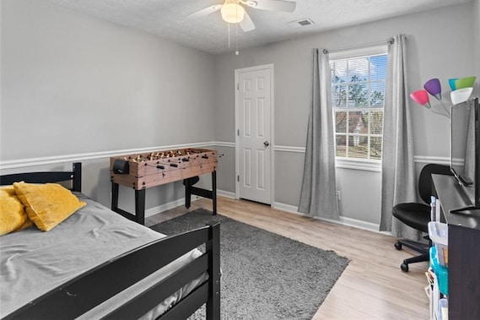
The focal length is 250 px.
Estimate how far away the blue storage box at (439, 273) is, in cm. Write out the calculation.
Edge pixels: (430, 248), (447, 294)
Actual span ~ 24.4 cm
Span in the image = sqrt((447 - 430)**2 + (294 - 248)**2) = 49 px
Distance = focal length * actual span / span in the image = 250 * 24.4 / 49 = 124.5 cm
